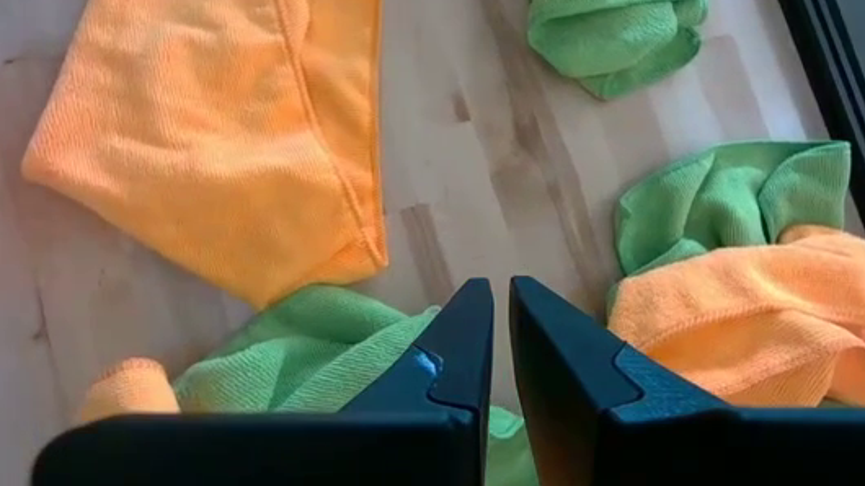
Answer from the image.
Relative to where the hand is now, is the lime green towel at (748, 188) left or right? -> right
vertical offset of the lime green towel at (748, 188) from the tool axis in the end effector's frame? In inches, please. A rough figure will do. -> down 2 inches
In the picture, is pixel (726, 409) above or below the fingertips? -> below
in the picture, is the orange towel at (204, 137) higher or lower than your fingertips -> higher
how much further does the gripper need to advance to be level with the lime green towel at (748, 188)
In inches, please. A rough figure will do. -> 10 inches
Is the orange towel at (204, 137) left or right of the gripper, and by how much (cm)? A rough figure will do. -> left 15 centimetres
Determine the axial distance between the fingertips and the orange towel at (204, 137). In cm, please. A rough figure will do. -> 19 centimetres
